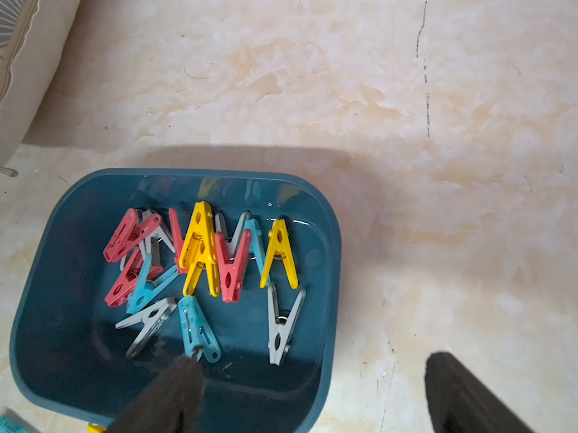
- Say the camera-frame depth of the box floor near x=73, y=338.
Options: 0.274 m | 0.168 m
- 0.274 m
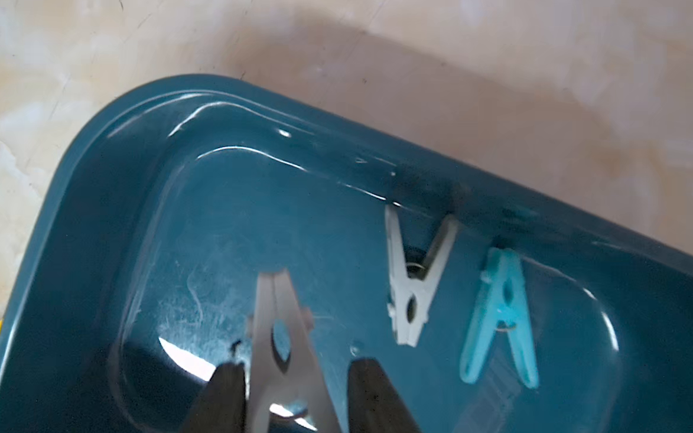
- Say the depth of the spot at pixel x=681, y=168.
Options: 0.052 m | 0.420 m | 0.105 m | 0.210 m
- 0.210 m
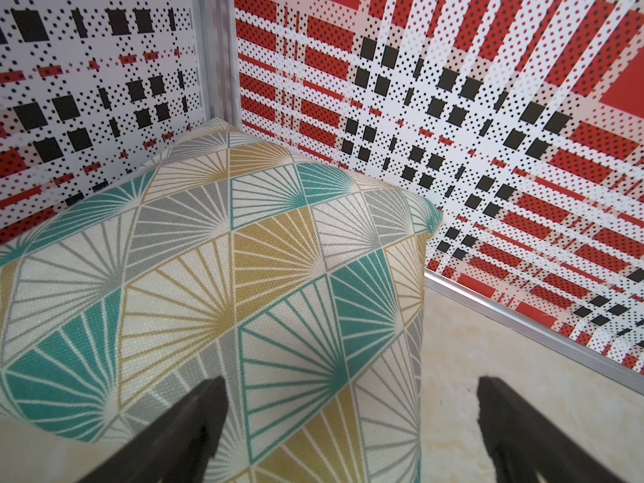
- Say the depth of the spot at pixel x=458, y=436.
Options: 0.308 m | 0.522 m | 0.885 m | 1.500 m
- 0.308 m
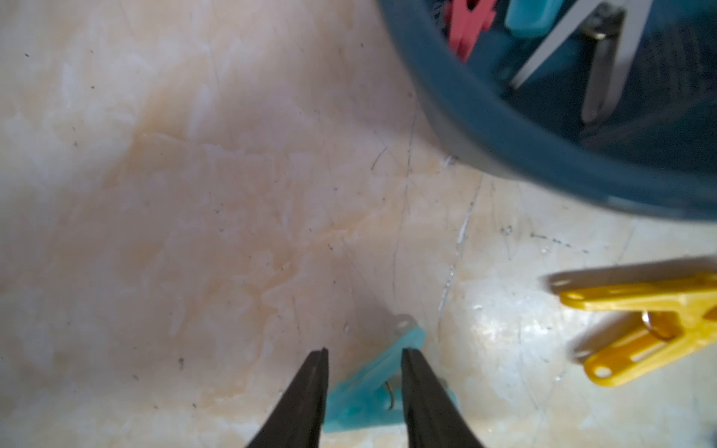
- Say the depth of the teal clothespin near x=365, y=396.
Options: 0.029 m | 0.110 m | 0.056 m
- 0.110 m
